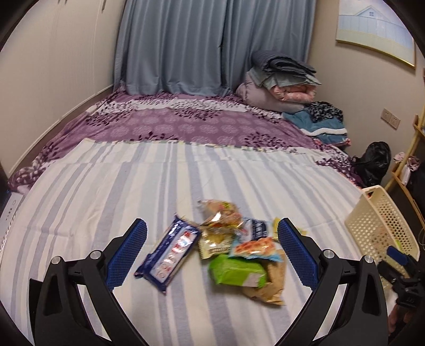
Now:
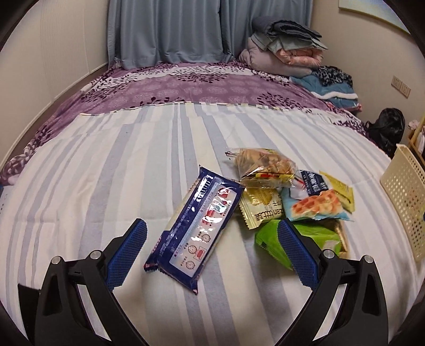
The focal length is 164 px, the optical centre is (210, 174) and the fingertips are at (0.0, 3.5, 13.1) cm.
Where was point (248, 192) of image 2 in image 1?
[206, 234]
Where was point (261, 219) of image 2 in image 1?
[212, 253]
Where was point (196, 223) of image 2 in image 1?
[168, 251]
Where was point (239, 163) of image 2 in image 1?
[205, 211]
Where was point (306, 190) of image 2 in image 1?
[251, 235]
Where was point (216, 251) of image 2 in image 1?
[181, 269]
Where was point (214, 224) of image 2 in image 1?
[179, 253]
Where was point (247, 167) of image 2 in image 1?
[209, 216]
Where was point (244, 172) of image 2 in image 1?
[206, 219]
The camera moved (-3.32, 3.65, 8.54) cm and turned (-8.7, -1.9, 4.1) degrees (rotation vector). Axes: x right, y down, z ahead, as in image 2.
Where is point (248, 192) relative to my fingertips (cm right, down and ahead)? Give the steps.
Match in image 1: (206, 234)
Lens distortion: small
With the camera's turn undone = (206, 234) rotated by (8.7, 1.9, -4.1) degrees = (215, 207)
Shift in x = 215 − 248 = -33 px
Pixels from centre = 215 − 210 = 5 px
Depth = (focal length × move right − pixels from centre × move ahead) / shift = (164 × (-3.32) − 5 × 8.54) / (-33) = (-544.48 − 42.7) / (-33) = -587.18 / (-33) = 17.8 cm
Right of the camera = (x − centre x) × depth / focal length = (248 − 210) × 17.8 / 164 = 4.1 cm
Down from the camera = (y − centre y) × depth / focal length = (192 − 174) × 17.8 / 164 = 2.0 cm
From the fingertips = (right, down, depth) − fingertips = (4.1, 2.0, 17.8) − (0.0, 3.5, 13.1) = (4.1, -1.5, 4.7) cm
Is that point where the fingertips would close? no
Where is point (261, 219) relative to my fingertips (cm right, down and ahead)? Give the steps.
Match in image 1: (212, 253)
Lens distortion: too large to triangulate
Estimated depth ≈ 15.4 cm
Right of the camera ≈ 5.1 cm
Down from the camera ≈ 4.5 cm
From the fingertips = (right, down, depth) − fingertips = (5.1, 4.5, 15.4) − (0.0, 3.5, 13.1) = (5.1, 1.0, 2.3) cm
Is that point where the fingertips would close? no
